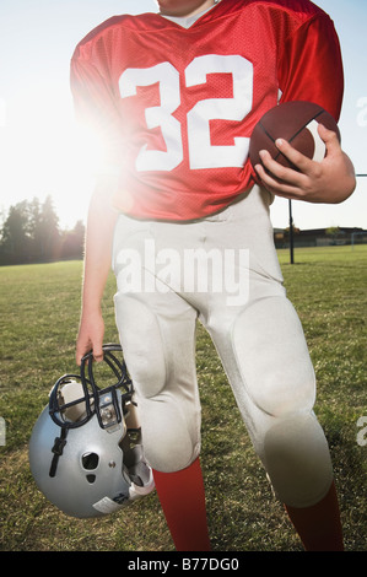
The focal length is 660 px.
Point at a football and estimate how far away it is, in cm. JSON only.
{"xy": [291, 130], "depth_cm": 117.7}
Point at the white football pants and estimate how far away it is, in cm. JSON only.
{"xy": [238, 332], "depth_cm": 117.9}
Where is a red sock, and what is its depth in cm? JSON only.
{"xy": [184, 507], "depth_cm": 137.3}
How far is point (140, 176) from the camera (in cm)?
126.3
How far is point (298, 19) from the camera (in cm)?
121.2
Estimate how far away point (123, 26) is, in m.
1.301
